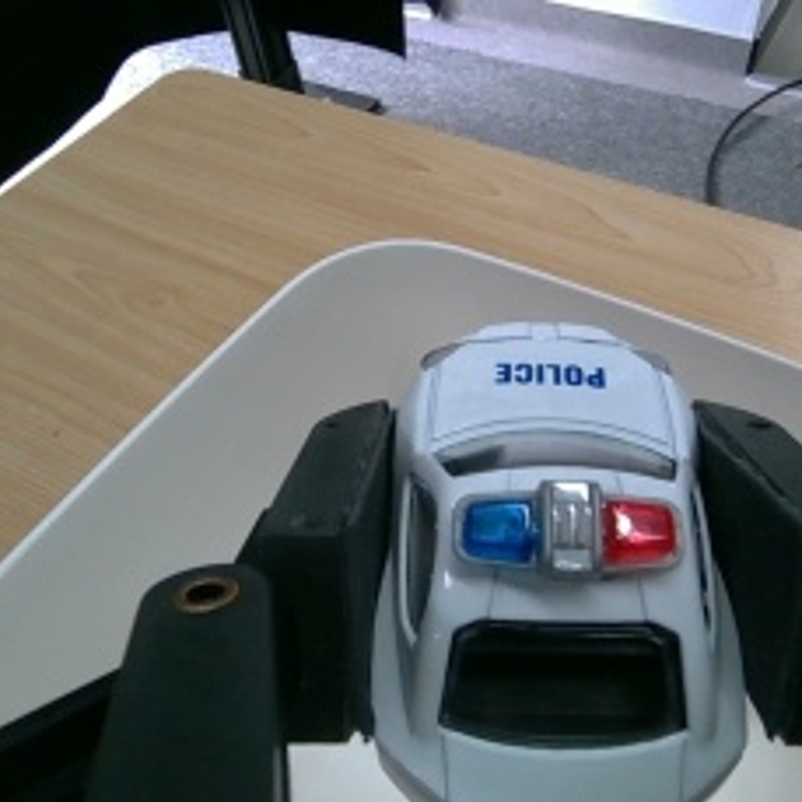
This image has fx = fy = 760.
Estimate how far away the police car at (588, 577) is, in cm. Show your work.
Real size ~ 3.7 cm
Opposite edges: (386, 577), (716, 577)
Apparent size = 716 - 386 = 330 px
Depth = focal length * real size / apparent size = 760 * 3.7 / 330 = 8.5 cm
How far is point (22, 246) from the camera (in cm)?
44.7
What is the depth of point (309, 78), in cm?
172.9
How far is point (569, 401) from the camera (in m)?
0.091
